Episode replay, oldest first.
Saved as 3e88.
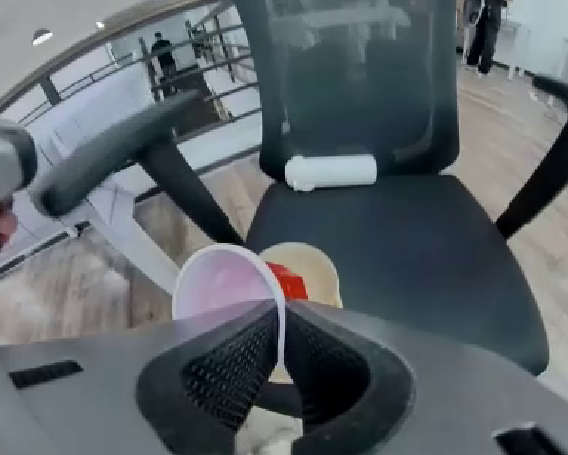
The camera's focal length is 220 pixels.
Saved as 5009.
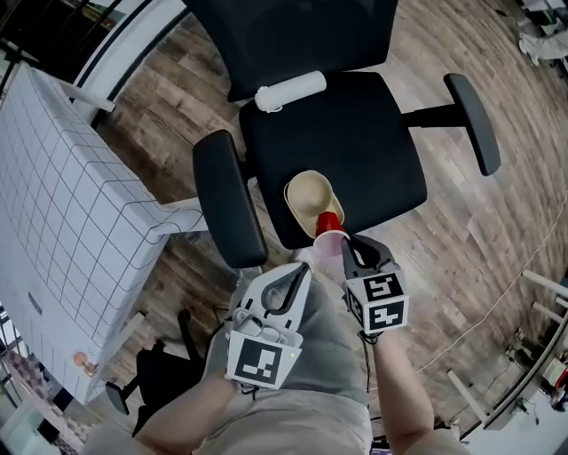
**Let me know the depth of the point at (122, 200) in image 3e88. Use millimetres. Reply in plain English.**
Looks like 282 mm.

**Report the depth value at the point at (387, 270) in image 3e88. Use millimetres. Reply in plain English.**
Roughly 353 mm.

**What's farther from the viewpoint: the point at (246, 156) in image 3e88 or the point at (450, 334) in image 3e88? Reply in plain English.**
The point at (246, 156) in image 3e88 is the farther one.

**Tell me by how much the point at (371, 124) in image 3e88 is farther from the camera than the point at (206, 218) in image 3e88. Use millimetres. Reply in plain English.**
79 mm farther.

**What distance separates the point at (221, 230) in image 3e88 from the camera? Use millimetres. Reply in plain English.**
Around 409 mm.

